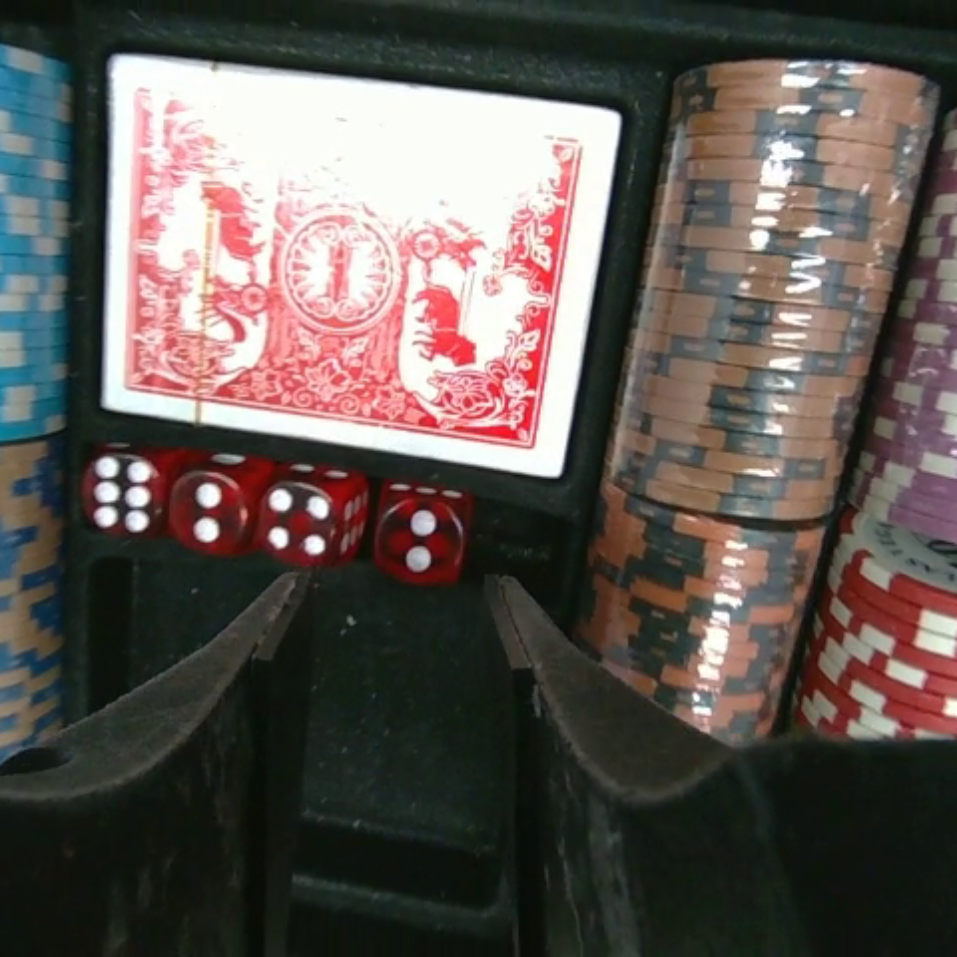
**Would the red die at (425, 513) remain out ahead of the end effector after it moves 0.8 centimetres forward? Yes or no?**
Yes

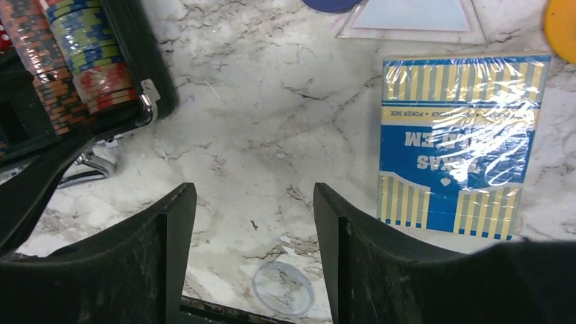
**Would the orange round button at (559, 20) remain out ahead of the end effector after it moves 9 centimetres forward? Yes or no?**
No

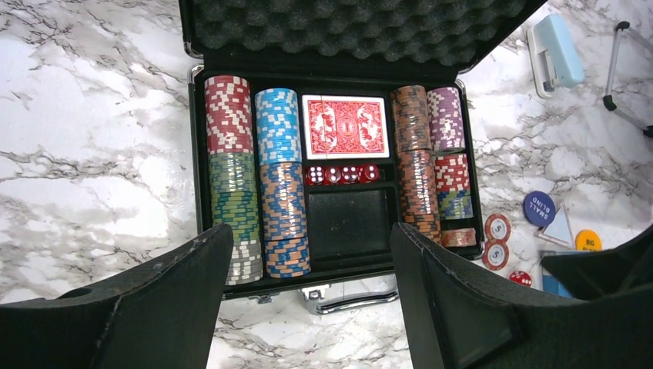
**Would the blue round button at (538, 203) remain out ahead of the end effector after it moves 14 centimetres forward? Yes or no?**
Yes

